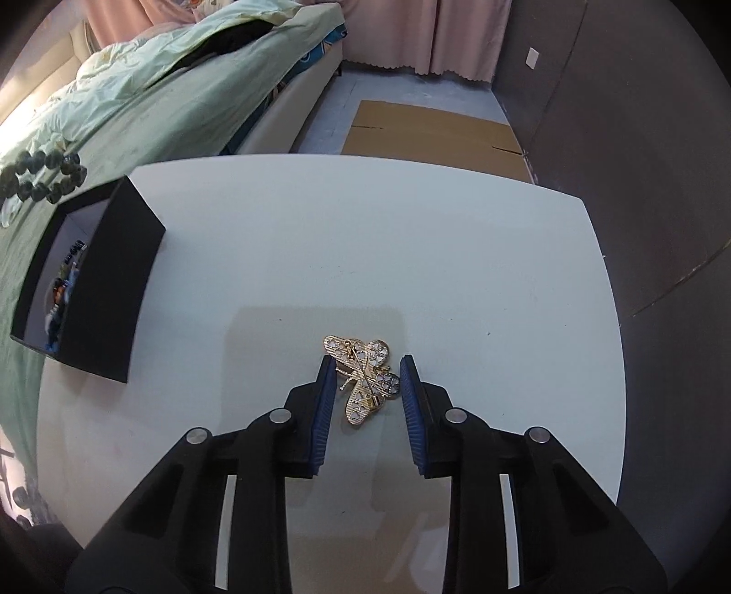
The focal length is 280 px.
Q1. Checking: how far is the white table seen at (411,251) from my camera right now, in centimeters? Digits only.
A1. 15.7

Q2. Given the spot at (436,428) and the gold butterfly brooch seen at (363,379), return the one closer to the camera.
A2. spot at (436,428)

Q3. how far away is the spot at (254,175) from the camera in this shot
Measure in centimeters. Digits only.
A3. 18.7

